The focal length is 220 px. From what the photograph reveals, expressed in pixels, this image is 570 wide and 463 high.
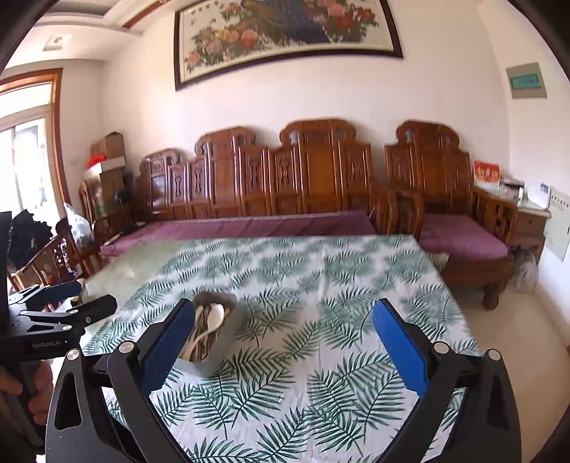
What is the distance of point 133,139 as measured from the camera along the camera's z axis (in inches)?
66.12

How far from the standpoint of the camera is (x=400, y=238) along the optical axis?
778 mm

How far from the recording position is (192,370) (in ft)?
1.10

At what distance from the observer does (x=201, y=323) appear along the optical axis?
0.48m

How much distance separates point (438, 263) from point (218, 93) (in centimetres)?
182.8

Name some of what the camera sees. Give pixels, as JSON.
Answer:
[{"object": "side cabinet", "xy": [527, 214]}]

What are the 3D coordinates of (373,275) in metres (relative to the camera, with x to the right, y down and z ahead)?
(0.258, 0.102, 0.592)

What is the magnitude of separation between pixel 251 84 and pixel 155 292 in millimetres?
1516

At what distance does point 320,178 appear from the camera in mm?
1421

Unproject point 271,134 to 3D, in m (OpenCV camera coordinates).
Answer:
(-0.091, -0.771, 1.459)

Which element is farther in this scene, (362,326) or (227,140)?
(227,140)

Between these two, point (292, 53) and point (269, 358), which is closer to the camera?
point (269, 358)

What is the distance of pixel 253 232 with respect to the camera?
4.196 feet

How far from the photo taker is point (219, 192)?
1.61m

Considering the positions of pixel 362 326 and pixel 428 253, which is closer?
pixel 362 326

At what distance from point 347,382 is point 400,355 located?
1.024 feet

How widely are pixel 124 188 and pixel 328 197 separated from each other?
6.376 ft

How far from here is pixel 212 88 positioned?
1.38 meters
